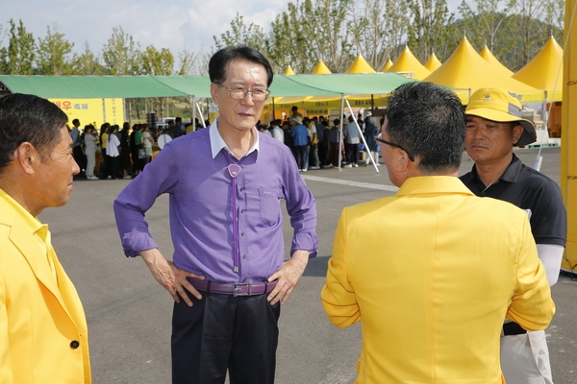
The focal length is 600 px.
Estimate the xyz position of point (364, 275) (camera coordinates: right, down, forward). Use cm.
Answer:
(22, 24, 173)

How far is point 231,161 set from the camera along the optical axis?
2713 mm

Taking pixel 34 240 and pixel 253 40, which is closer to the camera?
pixel 34 240

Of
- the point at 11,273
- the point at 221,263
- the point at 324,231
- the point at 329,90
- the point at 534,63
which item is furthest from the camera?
the point at 534,63

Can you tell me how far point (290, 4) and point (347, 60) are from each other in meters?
6.50

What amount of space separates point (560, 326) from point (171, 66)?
4149cm

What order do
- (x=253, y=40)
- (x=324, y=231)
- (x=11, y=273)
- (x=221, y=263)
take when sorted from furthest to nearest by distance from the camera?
(x=253, y=40) → (x=324, y=231) → (x=221, y=263) → (x=11, y=273)

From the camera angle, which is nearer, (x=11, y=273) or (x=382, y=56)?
(x=11, y=273)

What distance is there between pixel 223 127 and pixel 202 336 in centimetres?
94

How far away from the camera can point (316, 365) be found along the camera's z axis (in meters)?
4.25

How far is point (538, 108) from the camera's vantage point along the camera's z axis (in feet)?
90.1

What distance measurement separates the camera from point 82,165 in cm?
1797

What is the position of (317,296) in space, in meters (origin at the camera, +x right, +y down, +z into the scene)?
(0.29, 1.02, 5.82)

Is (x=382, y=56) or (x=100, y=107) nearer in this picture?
(x=100, y=107)

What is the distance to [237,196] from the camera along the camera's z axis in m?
2.67

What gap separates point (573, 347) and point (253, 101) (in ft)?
10.8

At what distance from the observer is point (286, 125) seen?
1861 cm

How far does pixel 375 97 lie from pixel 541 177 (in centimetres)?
2287

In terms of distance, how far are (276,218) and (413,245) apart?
3.84 ft

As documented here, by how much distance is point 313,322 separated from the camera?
5133 millimetres

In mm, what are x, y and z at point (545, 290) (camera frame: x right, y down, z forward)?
(766, 294, 1775)

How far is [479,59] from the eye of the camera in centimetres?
2073

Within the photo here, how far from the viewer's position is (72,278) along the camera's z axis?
6.56 metres
